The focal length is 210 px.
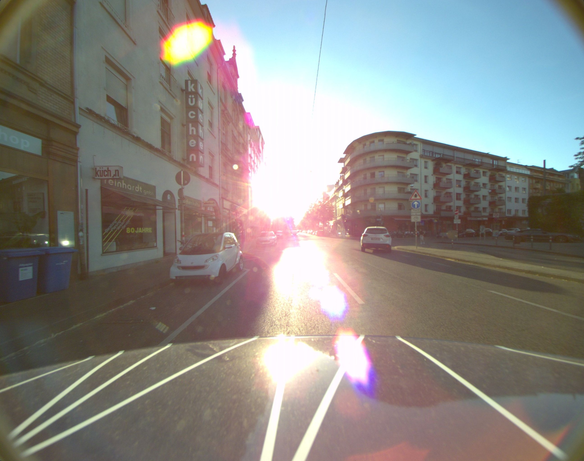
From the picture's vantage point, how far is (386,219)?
36302 mm

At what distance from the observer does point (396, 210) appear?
34716mm

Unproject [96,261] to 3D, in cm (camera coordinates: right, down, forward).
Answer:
(-638, 93, 664)

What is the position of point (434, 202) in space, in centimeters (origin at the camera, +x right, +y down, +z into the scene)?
(2770, -604, 4033)

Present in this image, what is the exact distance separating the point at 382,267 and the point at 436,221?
38.4 m

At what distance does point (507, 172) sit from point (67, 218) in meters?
77.2

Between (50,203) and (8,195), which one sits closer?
(50,203)

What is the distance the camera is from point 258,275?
305 inches

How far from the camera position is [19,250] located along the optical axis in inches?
198

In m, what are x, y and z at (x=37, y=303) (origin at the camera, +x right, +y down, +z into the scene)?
(-5.72, 1.59, 4.60)

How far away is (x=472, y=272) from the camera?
7.66 m

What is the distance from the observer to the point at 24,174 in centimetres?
485

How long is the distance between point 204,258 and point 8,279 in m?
3.62

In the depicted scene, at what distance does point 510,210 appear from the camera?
174 ft

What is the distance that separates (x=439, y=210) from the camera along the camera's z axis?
4241 cm

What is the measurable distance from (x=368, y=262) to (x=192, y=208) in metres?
10.8

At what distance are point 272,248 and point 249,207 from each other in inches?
479

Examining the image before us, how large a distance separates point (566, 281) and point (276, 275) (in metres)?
8.69

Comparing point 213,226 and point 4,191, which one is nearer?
point 4,191

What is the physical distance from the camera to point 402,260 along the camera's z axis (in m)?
10.7

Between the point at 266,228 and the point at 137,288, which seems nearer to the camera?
the point at 137,288

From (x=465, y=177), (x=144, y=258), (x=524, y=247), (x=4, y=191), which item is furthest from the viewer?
(x=465, y=177)

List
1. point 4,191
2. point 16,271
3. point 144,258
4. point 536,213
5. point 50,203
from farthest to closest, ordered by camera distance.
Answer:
1. point 536,213
2. point 144,258
3. point 4,191
4. point 50,203
5. point 16,271
